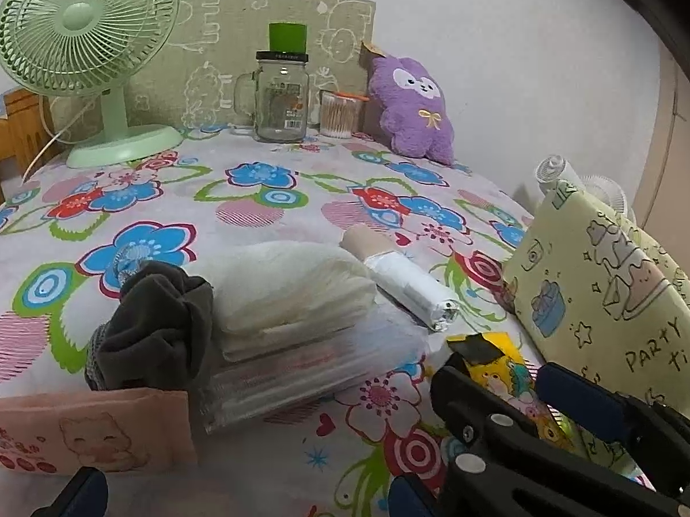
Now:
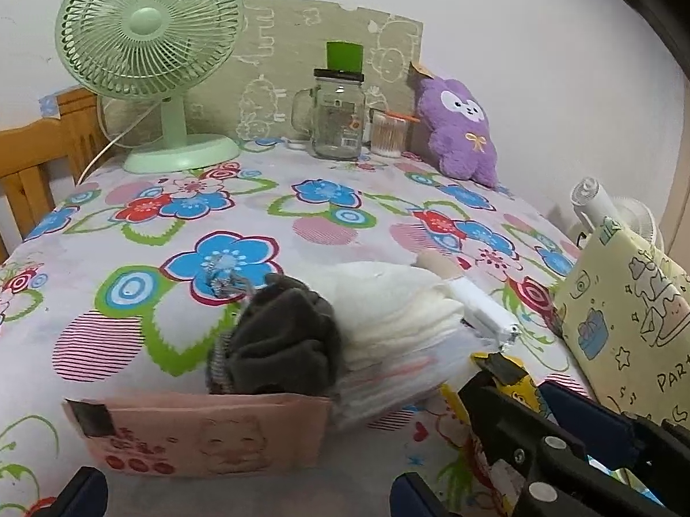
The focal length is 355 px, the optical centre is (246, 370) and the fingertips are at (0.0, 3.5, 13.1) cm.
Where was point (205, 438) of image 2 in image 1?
[70, 437]
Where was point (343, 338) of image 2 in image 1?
[217, 326]
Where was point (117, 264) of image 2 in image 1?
[39, 262]
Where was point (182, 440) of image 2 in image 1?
[50, 439]
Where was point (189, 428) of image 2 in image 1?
[51, 426]
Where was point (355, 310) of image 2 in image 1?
[240, 294]
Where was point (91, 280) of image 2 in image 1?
[14, 280]
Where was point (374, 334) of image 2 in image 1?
[258, 320]
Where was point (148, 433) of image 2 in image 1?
[19, 433]
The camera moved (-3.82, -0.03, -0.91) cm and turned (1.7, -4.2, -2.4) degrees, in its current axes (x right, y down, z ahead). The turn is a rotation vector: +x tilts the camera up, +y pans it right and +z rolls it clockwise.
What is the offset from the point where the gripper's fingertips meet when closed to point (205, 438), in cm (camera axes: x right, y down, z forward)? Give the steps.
In image 1: (70, 437)
Lens distortion: too large to triangulate
Depth ≈ 12.0 cm
Right of the camera = (x − centre x) × depth ÷ focal length = (205 − 246) × 12.0 ÷ 355 = -1.4 cm
Down from the camera = (y − centre y) × depth ÷ focal length = (438 − 370) × 12.0 ÷ 355 = 2.3 cm
Offset = (right, down, depth) − fingertips = (-1.4, 2.3, 12.0) − (0.0, 3.5, 13.1) = (-1.4, -1.2, -1.1) cm
Between the fingers? maybe
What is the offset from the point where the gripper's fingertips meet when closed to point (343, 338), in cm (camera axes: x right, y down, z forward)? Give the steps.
In image 1: (217, 326)
Lens distortion: small
With the camera's turn undone = (217, 326) rotated by (-1.7, 4.2, 2.4) degrees = (245, 336)
Disparity in x = 245 − 343 = -98 px
Pixels from centre = 245 − 246 = -1 px
Depth = (focal length × move right − pixels from centre × move ahead) ÷ disparity = (355 × (-3.82) − (-1) × (-0.91)) ÷ (-98) = (-1356.1 − 0.91) ÷ (-98) = -1357.01 ÷ (-98) = 13.8 cm
Right of the camera = (x − centre x) × depth ÷ focal length = (343 − 246) × 13.8 ÷ 355 = 3.8 cm
Down from the camera = (y − centre y) × depth ÷ focal length = (338 − 370) × 13.8 ÷ 355 = -1.2 cm
Offset = (right, down, depth) − fingertips = (3.8, -1.2, 13.8) − (0.0, 3.5, 13.1) = (3.8, -4.7, 0.7) cm
Between the fingers? no
